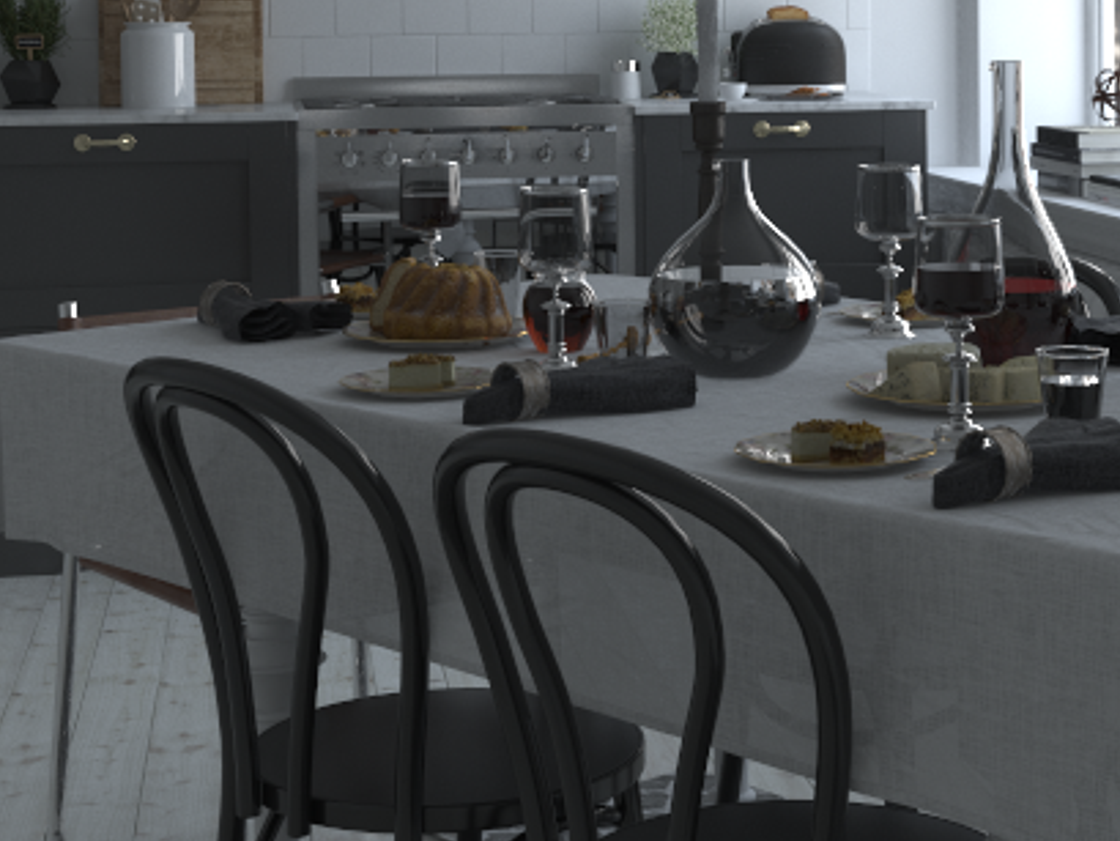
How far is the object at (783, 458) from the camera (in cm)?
220.2
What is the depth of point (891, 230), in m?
3.003
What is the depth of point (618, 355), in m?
2.861
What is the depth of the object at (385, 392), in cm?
264.5
